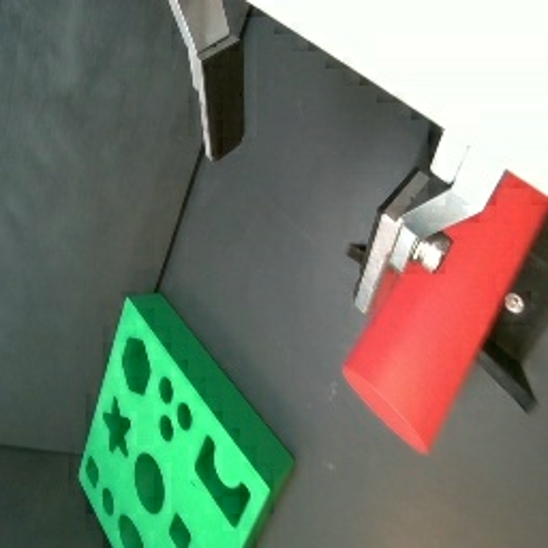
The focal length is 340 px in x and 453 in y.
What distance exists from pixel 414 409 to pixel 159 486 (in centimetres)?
35.3

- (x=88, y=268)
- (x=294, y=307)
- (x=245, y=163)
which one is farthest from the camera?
(x=88, y=268)

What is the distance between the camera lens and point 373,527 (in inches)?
11.66

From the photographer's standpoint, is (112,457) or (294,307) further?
(112,457)

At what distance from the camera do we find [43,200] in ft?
1.185

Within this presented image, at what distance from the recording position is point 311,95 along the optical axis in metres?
0.313

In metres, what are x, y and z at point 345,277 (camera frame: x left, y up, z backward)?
(-0.070, -0.001, -0.302)

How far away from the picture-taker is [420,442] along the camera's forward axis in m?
0.168

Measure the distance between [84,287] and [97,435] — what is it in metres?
0.147

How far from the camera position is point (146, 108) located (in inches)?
13.77

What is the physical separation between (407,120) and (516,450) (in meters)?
0.202

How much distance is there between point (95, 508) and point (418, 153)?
49.7 centimetres

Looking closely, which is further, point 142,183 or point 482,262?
point 142,183

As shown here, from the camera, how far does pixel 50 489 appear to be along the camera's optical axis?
45.4cm

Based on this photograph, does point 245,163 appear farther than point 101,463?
No

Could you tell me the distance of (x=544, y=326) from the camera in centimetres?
22.3

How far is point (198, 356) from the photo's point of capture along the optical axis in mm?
376

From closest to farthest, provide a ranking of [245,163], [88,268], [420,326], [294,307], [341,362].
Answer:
[420,326], [341,362], [294,307], [245,163], [88,268]

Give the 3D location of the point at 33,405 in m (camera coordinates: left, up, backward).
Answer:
(0.318, -0.132, -0.450)

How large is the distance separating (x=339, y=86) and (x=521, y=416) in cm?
24.2

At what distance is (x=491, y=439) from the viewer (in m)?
0.247

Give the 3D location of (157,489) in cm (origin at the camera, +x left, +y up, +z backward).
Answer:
(13.6, -19.7, -41.0)

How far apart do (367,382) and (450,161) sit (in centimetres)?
10.1
